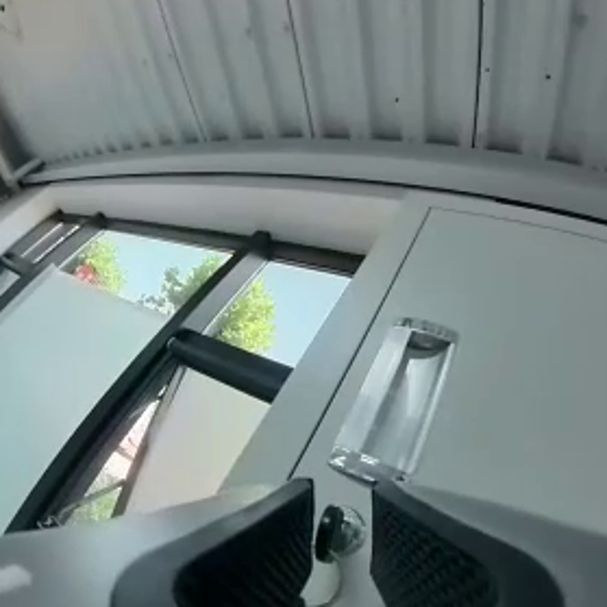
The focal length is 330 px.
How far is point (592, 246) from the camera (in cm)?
23.3
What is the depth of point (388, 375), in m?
0.182
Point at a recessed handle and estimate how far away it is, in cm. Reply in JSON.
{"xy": [390, 405], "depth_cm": 17.0}
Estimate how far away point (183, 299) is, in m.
1.463
